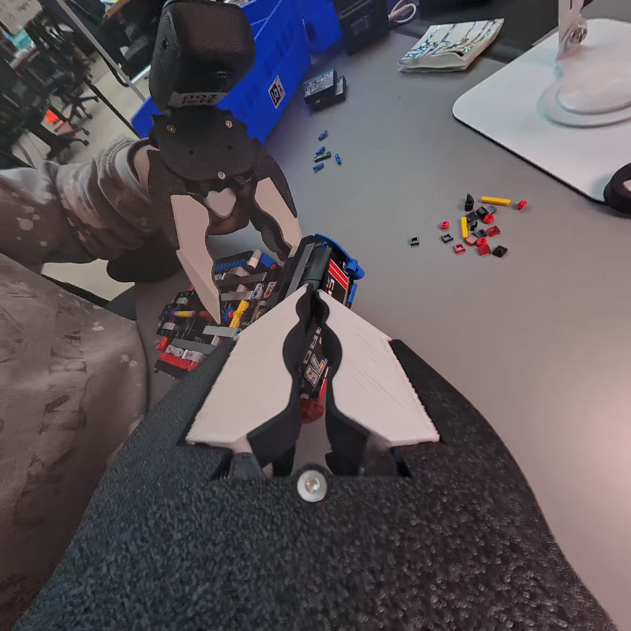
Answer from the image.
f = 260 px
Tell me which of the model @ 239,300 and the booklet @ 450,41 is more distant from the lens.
The booklet
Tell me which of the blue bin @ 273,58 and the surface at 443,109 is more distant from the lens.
The blue bin @ 273,58
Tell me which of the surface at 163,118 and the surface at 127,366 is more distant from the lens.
The surface at 127,366
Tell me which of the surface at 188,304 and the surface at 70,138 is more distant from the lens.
The surface at 70,138
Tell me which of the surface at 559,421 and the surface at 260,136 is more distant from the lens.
The surface at 260,136
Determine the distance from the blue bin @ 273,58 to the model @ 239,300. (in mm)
443 mm
